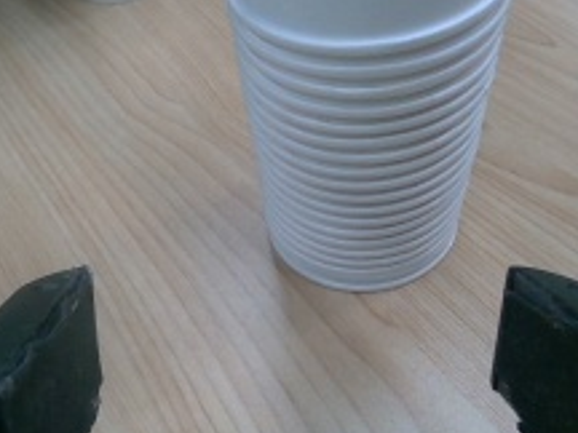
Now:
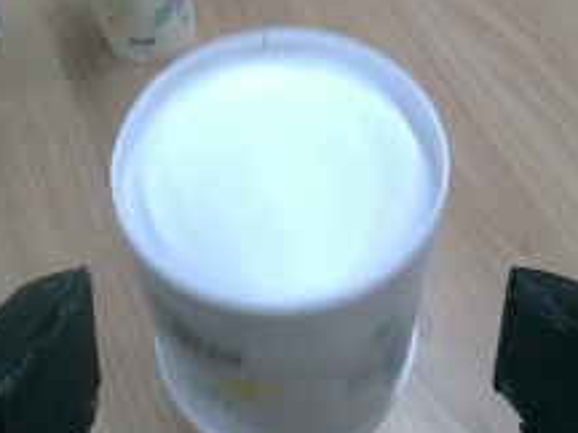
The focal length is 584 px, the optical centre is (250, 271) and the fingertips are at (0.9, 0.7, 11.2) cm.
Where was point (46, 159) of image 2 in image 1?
[46, 93]
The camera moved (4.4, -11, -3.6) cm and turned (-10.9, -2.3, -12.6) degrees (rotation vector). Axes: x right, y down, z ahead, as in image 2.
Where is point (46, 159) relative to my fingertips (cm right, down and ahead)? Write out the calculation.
Same point in image 1: (46, 93)
Lens distortion: small
Corrected for the turn = (46, 93) rotated by (10.9, 2.3, 12.6) degrees = (115, -76)
Parallax in y = -76 − 159 = -235 px
Pixels from centre = -76 − 271 = -347 px
Depth = (focal length × move down − pixels from centre × move ahead) / parallax = (584 × (-11) − (-347) × (-3.6)) / (-235) = (-6424 − 1249.2) / (-235) = -7673.2 / (-235) = 32.7 cm
Right of the camera = (x − centre x) × depth / focal length = (46 − 250) × 32.7 / 584 = -11.4 cm
Down from the camera = (y − centre y) × depth / focal length = (159 − 271) × 32.7 / 584 = -6.3 cm
From the fingertips = (right, down, depth) − fingertips = (-11.4, -6.3, 32.7) − (0.9, 0.7, 11.2) = (-12.3, -7.0, 21.5) cm
If I closed now, would that point be between the fingertips? no
